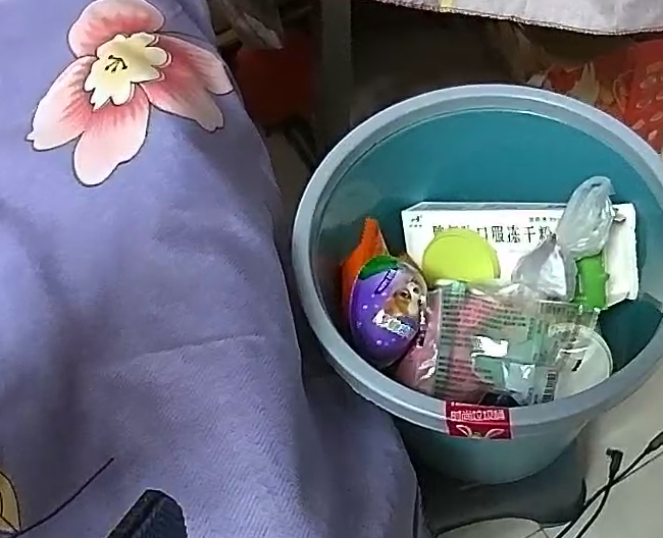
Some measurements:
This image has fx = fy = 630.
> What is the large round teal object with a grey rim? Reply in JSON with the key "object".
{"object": "bucket-style bin"}
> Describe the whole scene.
A teal bin with a grey rim stands on the floor, holding a mix of items such as a white box with Chinese writing, a purple egg-shaped item and clear plastic packaging. To its left is purple fabric with a pink flower pattern, and some black cables lie at the lower right.
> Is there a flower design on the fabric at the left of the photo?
Yes, the fabric has a flower design on it.
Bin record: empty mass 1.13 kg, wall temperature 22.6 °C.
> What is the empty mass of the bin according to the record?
1.13 kg
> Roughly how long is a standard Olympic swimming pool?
50 metres
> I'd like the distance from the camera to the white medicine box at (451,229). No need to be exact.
about 43 cm
